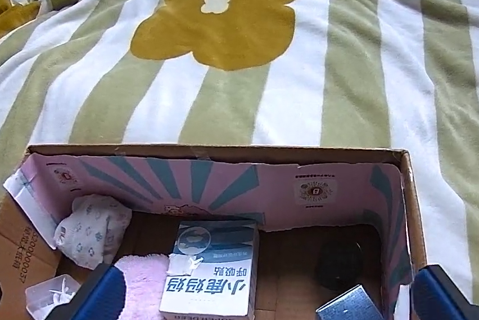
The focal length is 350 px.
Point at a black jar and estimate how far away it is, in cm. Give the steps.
Pixel: (339, 261)
Edges: (333, 292), (347, 239)
Size in the image = √((347 - 333)² + (292 - 239)²) = 55 px
Actual size ≈ 4.3 cm
Depth = focal length × actual size / size in the image = 350 × 4.3 / 55 = 27.4 cm
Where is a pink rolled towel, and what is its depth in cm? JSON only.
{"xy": [142, 309], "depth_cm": 23.1}
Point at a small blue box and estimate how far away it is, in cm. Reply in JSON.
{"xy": [347, 319], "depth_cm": 20.7}
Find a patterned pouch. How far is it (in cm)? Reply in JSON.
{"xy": [94, 231], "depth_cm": 26.5}
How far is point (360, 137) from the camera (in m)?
0.326
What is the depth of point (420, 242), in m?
0.170
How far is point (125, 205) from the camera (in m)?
0.301
